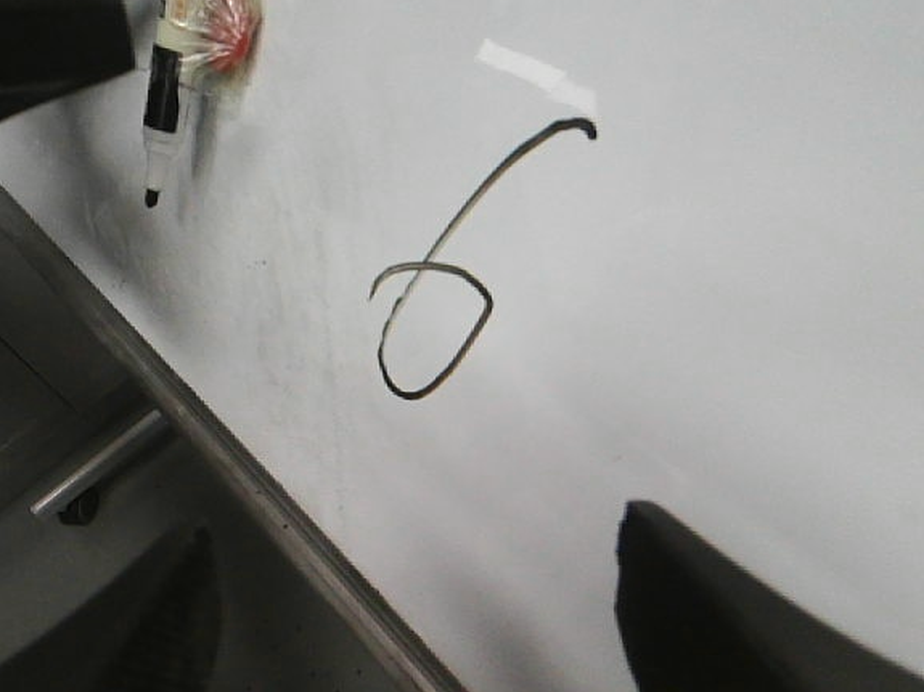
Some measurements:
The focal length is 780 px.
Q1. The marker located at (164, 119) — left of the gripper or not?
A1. Yes

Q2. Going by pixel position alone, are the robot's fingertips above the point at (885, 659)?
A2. Yes

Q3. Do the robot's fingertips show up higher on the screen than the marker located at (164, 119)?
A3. No

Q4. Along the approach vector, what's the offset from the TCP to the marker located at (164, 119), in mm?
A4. 202 millimetres

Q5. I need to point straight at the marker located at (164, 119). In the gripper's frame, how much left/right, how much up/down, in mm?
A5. Left by 89 millimetres / up by 50 millimetres

